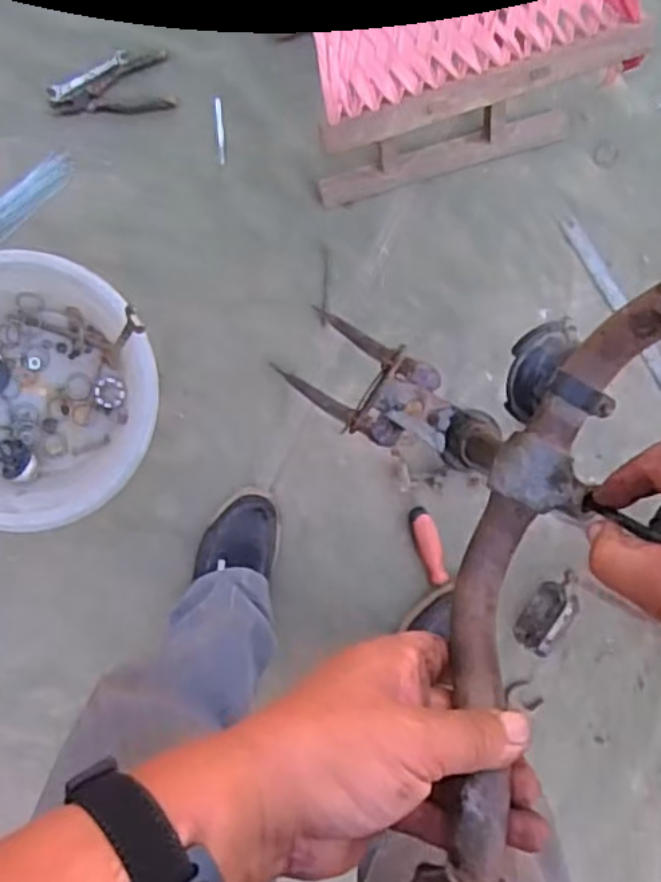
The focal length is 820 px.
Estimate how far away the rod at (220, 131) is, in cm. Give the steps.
Edge pixels: (217, 96), (222, 165)
Real size parallel to the image plane ≈ 8.9 cm
Apparent size = √((222 − 217)² + (165 − 96)²) = 69 px
Distance = focal length × real size / apparent size = 820 × 8.9 / 69 = 105.8 cm
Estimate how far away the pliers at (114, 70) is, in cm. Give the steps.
Edge pixels: (56, 113), (169, 97)
Real size parallel to the image plane ≈ 14.6 cm
Apparent size = √((169 − 56)² + (113 − 97)²) = 114 px
Distance = focal length × real size / apparent size = 820 × 14.6 / 114 = 105.0 cm
